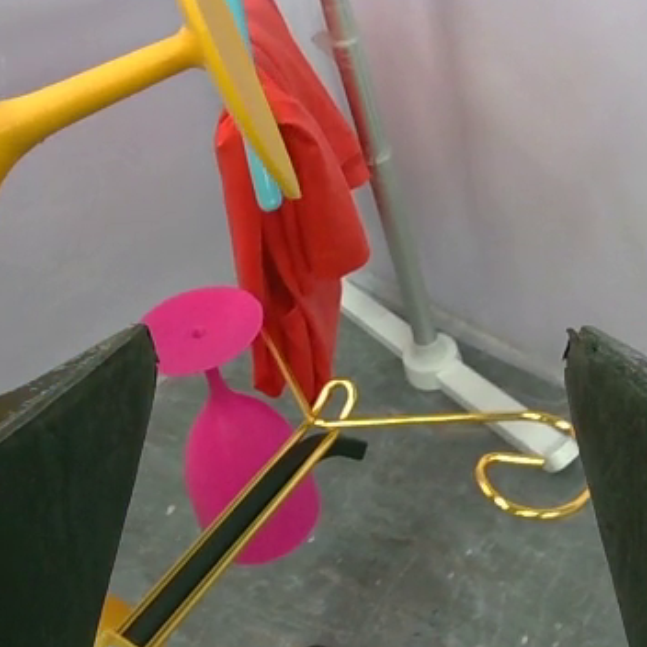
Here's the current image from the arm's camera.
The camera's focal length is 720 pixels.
the red cloth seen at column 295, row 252 camera range:
17 inches
L/R of the red cloth w.r.t. gripper:
Left
